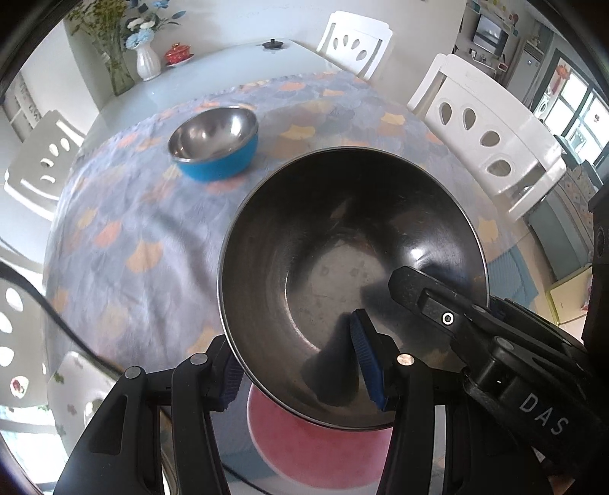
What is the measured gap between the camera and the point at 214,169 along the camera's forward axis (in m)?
0.244

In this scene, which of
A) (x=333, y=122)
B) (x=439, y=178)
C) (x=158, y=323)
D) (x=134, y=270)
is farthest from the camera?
(x=333, y=122)

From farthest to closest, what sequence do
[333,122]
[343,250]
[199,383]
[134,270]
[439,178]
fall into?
[333,122] → [439,178] → [134,270] → [343,250] → [199,383]

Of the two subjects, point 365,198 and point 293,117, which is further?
point 293,117

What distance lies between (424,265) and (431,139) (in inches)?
14.05

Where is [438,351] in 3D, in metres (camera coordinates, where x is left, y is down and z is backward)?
(-0.070, 0.050, -0.098)

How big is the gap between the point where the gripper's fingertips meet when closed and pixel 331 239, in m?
0.046

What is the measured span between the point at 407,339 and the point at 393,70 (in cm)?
66.1

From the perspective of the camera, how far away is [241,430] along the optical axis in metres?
0.167

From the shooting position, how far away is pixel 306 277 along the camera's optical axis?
12.9cm

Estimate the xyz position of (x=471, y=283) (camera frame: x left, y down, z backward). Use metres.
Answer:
(-0.082, 0.014, -0.092)

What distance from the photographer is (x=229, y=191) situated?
0.280 meters

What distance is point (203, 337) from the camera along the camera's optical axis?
20.1 centimetres

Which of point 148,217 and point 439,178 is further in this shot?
point 439,178

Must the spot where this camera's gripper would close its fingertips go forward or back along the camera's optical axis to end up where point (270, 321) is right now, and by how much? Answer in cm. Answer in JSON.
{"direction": "back", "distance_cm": 2.1}

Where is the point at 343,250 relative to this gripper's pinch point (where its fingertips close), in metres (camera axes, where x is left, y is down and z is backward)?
(-0.024, -0.037, -0.003)

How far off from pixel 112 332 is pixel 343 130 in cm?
44.0

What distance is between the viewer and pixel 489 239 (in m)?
0.259

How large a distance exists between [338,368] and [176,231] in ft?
0.787

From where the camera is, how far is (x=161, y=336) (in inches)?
7.87

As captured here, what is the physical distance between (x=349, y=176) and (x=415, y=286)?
0.204ft

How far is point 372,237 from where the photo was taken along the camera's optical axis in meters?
0.131

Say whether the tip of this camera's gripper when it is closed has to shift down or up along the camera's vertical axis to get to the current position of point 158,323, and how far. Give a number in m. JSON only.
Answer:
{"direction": "down", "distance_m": 0.039}

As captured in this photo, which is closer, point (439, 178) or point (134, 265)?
point (134, 265)

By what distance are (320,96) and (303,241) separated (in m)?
0.414

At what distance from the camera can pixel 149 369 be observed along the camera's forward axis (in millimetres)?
183

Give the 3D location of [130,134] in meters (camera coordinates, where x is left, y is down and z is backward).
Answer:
(0.385, -0.267, -0.366)
